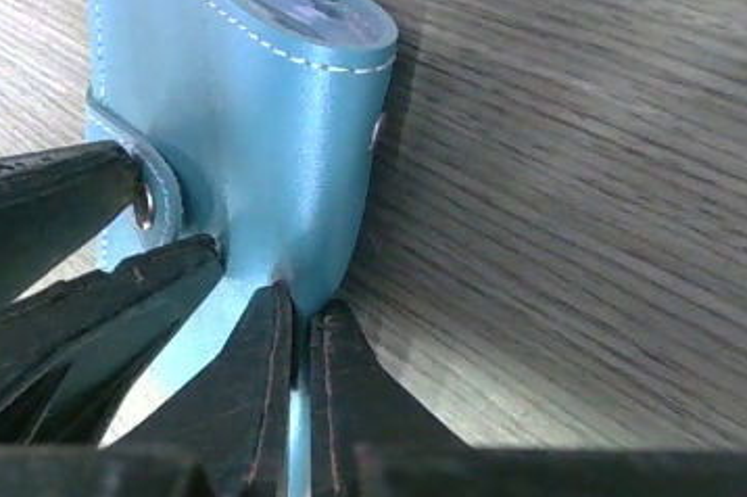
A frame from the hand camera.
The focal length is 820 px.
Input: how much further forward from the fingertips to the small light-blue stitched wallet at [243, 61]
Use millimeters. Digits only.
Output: 15
